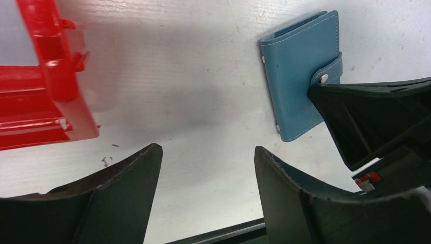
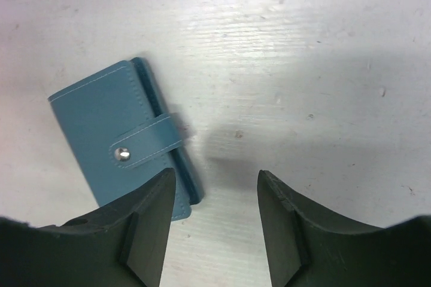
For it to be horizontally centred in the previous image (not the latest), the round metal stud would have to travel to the left.
